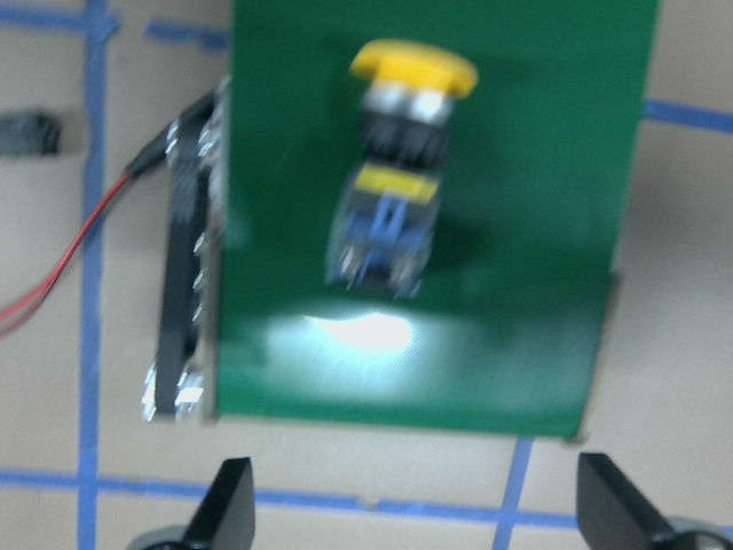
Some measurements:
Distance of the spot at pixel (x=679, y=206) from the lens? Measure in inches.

11.2 in

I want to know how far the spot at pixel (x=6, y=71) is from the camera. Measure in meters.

0.242 m

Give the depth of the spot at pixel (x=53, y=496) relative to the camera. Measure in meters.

0.290 m

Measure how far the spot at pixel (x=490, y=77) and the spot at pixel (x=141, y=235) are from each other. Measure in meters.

0.180 m

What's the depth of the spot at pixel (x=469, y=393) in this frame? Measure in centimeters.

21.4 cm

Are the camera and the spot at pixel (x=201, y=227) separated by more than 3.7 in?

yes

